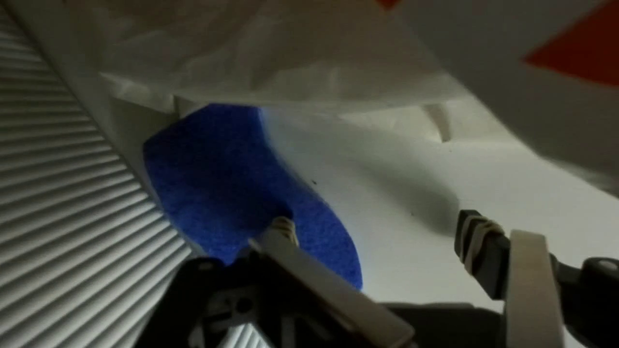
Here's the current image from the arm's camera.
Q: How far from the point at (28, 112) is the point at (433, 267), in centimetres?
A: 20.3 cm
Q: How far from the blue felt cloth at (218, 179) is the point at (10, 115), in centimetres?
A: 9.2 cm
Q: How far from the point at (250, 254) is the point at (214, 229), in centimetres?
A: 6.2 cm
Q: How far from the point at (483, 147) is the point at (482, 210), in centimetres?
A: 3.0 cm
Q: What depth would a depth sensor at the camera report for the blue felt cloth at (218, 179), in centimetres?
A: 16.9 cm
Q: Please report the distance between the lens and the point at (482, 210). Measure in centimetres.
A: 16.4 cm
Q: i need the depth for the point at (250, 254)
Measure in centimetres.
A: 11.7 cm
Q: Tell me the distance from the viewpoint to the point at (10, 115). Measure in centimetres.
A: 15.4 cm
